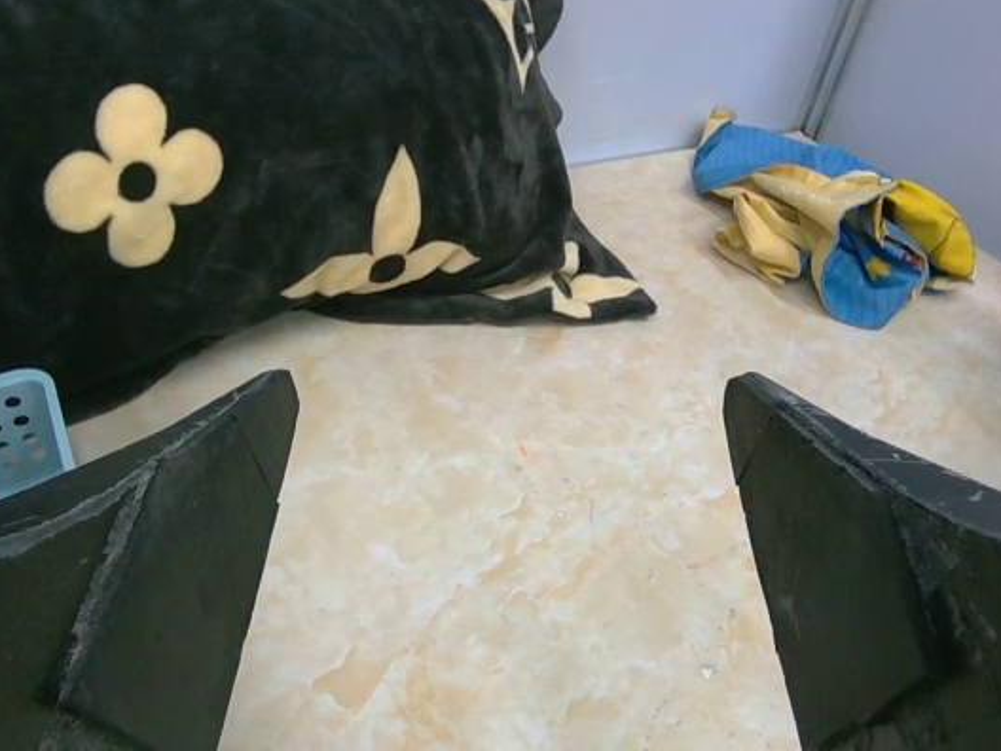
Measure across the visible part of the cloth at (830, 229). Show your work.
True span ≈ 29.0 cm
Endpoints: (694, 167), (953, 286)
Apparent span = √((953 − 694)² + (286 − 167)²) = 285 px
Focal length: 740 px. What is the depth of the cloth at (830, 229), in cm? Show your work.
Depth = focal length × true span / apparent span = 740 × 29.0 / 285 = 75.3 cm
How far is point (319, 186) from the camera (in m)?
0.516
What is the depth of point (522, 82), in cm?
61.3
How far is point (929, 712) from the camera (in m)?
0.078
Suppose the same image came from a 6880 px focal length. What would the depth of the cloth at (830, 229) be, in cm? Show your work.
Depth = focal length × true span / apparent span = 6880 × 29.0 / 285 = 700.1 cm
